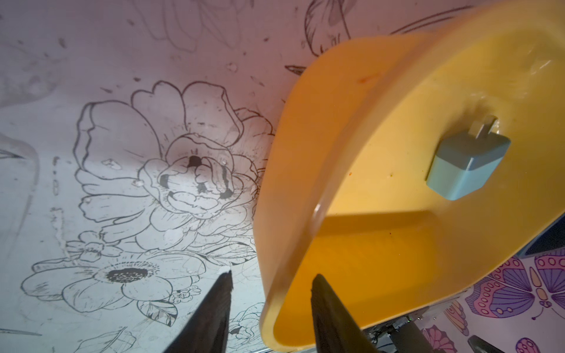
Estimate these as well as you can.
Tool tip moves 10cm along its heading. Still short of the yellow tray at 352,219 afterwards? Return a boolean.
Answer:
false
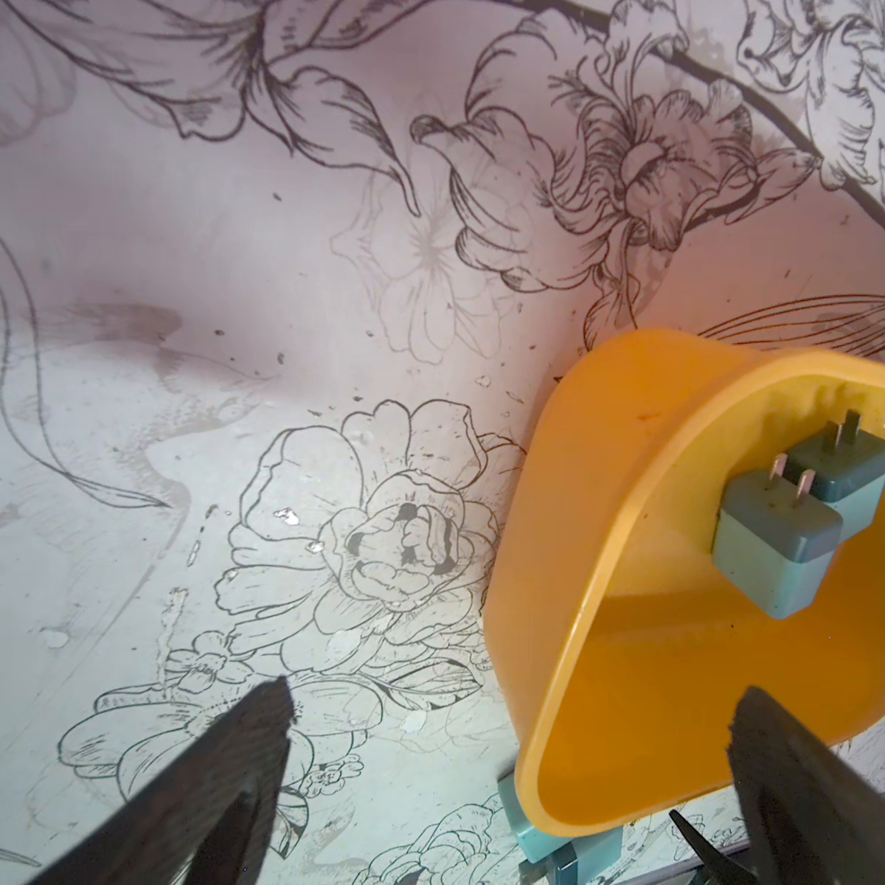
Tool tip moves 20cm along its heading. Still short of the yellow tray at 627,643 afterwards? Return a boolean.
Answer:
false
